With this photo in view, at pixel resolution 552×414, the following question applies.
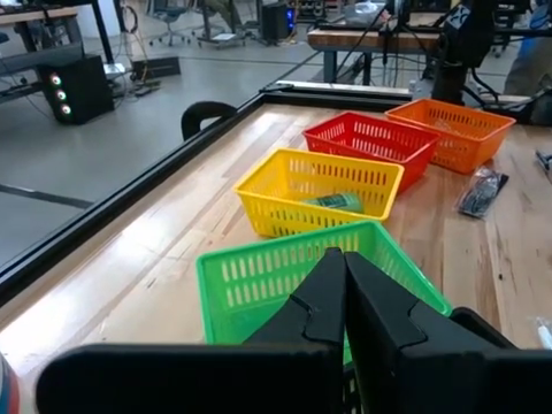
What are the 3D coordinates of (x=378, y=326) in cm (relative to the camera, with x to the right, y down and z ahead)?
(1.9, 2.2, 6.6)

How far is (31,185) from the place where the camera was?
9.149ft

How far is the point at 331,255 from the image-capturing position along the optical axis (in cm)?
10.1

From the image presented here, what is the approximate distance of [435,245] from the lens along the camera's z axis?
0.403 m

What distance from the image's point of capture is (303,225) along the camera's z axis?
1.342 ft

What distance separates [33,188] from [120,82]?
7.047 ft

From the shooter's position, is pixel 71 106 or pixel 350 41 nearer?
pixel 350 41

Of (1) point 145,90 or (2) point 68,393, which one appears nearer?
(2) point 68,393

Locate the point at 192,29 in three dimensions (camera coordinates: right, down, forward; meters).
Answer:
(-1.156, -2.492, 5.335)

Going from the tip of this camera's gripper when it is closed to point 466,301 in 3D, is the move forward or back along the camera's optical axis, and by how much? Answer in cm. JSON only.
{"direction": "forward", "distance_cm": 21.8}

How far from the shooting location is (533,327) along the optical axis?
0.294 m

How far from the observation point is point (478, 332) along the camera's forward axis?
0.757ft

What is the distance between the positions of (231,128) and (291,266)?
0.487 meters

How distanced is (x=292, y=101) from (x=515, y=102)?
1.612ft

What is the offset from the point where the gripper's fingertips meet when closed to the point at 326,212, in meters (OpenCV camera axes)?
(0.032, -0.015, 0.273)

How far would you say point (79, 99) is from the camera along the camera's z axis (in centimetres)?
369.2

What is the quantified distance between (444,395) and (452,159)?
1.890ft

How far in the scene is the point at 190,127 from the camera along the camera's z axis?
762 millimetres

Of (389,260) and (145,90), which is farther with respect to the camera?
(145,90)

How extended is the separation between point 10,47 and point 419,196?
14.591ft

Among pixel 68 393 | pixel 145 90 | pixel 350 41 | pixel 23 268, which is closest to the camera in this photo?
pixel 68 393

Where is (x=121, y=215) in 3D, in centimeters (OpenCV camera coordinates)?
(-20.2, 1.1, 50.8)

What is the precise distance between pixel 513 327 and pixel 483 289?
48 mm

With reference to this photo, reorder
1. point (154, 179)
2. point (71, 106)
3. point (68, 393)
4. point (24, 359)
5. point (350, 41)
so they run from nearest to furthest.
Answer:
1. point (68, 393)
2. point (24, 359)
3. point (154, 179)
4. point (350, 41)
5. point (71, 106)

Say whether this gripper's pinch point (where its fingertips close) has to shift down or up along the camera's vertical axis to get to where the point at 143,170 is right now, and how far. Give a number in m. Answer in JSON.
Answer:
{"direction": "up", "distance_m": 0.075}

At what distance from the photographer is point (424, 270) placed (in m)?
0.369

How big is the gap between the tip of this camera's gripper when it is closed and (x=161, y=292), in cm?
29.8
